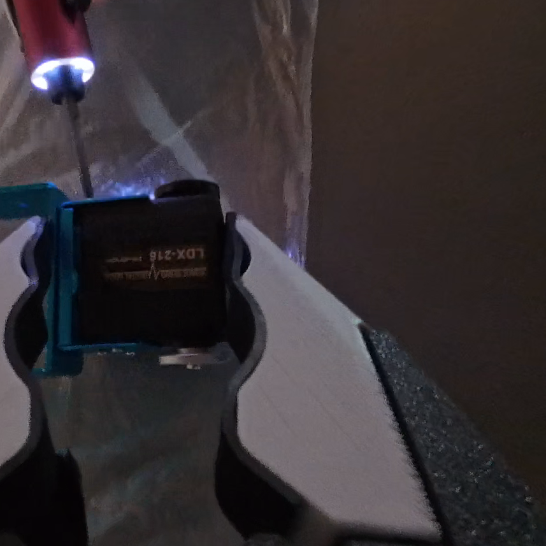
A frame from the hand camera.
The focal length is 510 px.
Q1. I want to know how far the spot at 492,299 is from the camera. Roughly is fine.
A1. 18 cm

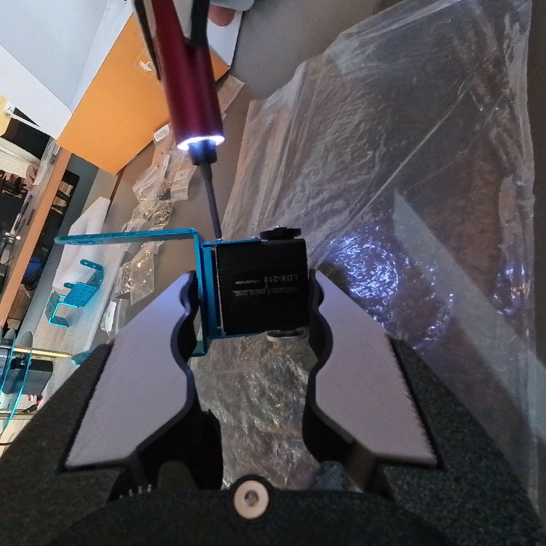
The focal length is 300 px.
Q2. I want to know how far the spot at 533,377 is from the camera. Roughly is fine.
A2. 9 cm

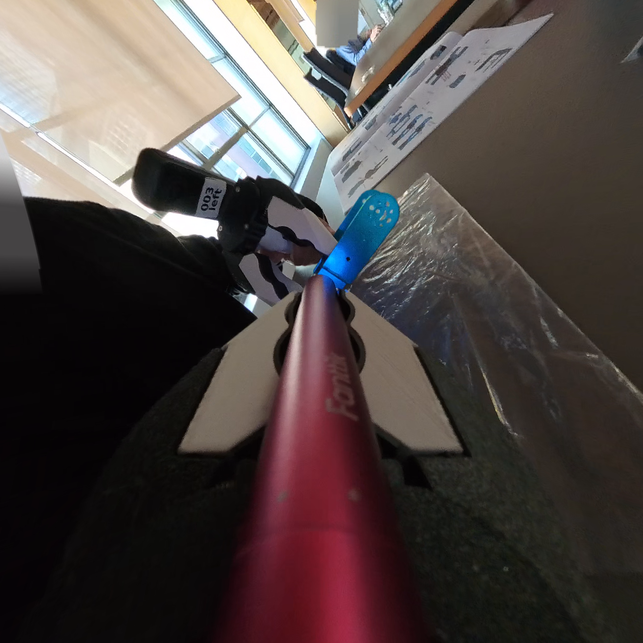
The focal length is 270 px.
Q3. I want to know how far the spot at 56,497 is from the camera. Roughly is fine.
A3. 20 cm

